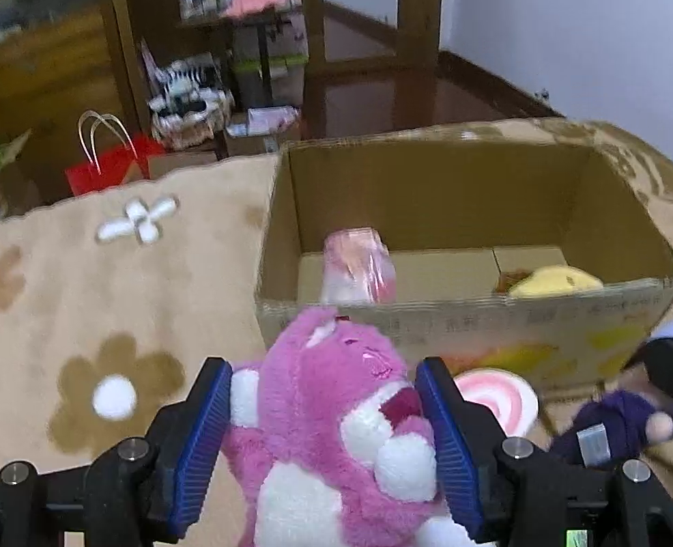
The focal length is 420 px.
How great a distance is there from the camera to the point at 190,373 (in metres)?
0.285

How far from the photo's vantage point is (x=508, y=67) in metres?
1.672

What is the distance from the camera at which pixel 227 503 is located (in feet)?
0.723

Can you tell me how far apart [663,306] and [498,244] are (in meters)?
0.169

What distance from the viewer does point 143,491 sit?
65 millimetres

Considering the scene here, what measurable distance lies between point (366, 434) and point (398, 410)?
10 mm

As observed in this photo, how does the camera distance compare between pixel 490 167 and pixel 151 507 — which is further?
pixel 490 167

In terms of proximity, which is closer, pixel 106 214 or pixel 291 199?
pixel 291 199

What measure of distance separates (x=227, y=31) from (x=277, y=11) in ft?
1.387

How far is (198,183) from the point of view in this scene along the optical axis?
45.6cm

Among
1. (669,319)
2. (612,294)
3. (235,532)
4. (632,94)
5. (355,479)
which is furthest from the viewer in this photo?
(632,94)

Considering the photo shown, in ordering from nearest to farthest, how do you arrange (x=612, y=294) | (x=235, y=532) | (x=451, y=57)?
1. (x=612, y=294)
2. (x=235, y=532)
3. (x=451, y=57)

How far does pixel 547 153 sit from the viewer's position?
0.927ft

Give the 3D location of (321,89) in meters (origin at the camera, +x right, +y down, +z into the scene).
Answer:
(-0.067, -0.882, 1.892)

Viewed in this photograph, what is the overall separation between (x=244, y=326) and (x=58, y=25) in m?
1.343

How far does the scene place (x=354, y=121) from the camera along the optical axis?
5.374 feet

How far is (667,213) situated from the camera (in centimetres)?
39.3

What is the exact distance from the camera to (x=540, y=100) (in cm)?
155.3

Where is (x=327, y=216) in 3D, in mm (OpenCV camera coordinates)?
(-7, -44, 328)

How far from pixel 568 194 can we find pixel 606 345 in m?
0.142

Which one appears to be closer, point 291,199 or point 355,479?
point 355,479

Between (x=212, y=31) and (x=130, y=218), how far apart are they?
1110mm

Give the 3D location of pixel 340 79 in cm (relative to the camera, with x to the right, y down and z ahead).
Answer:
(2.7, -99.0, 199.8)
